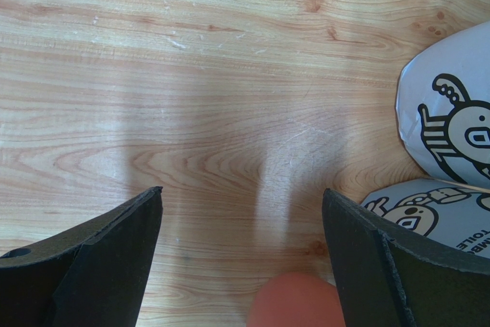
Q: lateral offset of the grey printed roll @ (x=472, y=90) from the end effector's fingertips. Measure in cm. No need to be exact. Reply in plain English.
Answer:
To line the gripper up with the grey printed roll @ (x=472, y=90), it needs to move 11cm right.
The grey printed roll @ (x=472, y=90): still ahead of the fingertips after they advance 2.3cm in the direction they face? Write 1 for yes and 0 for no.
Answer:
1
